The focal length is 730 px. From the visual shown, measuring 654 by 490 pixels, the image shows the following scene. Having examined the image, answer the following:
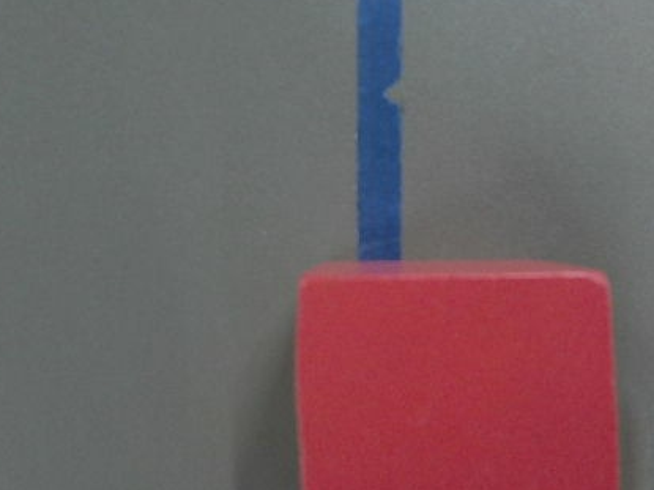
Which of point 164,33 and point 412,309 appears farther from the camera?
point 164,33

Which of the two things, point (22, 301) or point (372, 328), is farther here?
point (22, 301)

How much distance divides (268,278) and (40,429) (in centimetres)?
6.2

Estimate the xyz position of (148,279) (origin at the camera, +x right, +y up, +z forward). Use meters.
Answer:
(-0.040, -0.008, 0.169)

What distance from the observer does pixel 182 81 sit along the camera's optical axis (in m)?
0.168

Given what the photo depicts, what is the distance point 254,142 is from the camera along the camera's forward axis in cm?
16.7

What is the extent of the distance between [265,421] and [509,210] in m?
0.074

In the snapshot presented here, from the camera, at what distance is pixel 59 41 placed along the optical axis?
0.170 meters

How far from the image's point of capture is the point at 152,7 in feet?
0.553

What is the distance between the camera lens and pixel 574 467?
117 mm

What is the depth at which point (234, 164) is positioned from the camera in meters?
0.168

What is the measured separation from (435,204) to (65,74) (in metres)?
0.090

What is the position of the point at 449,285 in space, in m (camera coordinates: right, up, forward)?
(0.020, -0.007, 0.118)

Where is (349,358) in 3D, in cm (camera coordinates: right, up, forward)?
(0.4, -1.9, 11.9)

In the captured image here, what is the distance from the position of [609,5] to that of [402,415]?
4.22 inches

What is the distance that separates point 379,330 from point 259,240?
5.6 centimetres

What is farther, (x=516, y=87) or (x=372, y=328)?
(x=516, y=87)

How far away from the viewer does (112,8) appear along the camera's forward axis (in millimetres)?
169

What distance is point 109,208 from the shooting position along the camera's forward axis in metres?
0.170

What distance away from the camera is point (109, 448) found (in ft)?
0.560

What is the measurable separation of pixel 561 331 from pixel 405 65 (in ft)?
0.250
